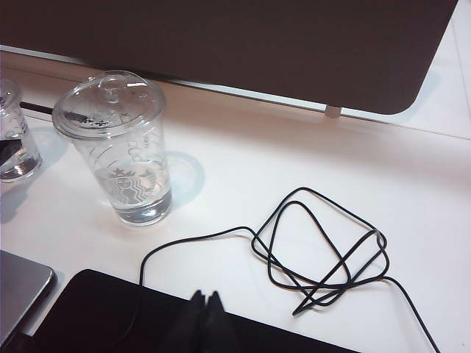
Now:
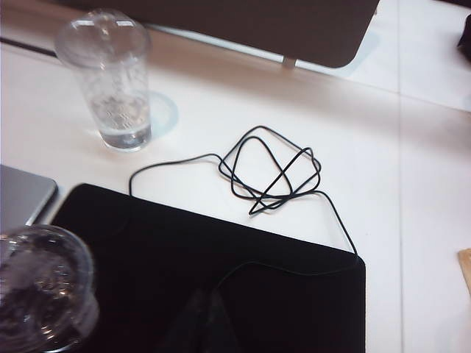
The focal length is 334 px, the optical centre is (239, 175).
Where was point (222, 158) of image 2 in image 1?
[256, 232]
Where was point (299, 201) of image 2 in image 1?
[361, 292]
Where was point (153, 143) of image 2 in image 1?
[174, 213]
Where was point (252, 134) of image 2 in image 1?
[293, 198]
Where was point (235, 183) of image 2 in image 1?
[272, 266]
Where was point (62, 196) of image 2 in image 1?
[61, 287]
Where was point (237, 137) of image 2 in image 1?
[274, 204]
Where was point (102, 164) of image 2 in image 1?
[113, 243]
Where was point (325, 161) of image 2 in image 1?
[390, 232]
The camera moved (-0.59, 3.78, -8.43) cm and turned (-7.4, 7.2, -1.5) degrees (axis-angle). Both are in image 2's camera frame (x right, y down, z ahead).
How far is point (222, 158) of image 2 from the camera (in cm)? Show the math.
Match in image 1: (256, 232)
Lens distortion: small
Corrected for the turn = (256, 232) rotated by (7.4, -7.2, 1.5) degrees = (213, 188)
Shift in y = 188 - 158 = 30 px
Pixels from centre = 188 - 175 = 13 px
Depth = (focal length · move down - pixels from centre · move ahead) / shift = (334 · 3.78 - 13 · (-8.43)) / 30 = (1262.52 - (-109.59)) / 30 = 1372.11 / 30 = 45.7 cm
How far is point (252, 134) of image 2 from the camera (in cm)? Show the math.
Match in image 1: (293, 198)
Lens distortion: small
Corrected for the turn = (293, 198) rotated by (7.4, -7.2, 1.5) degrees = (250, 156)
Shift in y = 156 - 134 = 22 px
Pixels from centre = 156 - 175 = -19 px
Depth = (focal length · move down - pixels from centre · move ahead) / shift = (334 · 3.78 - (-19) · (-8.43)) / 22 = (1262.52 - 160.17) / 22 = 1102.35 / 22 = 50.1 cm
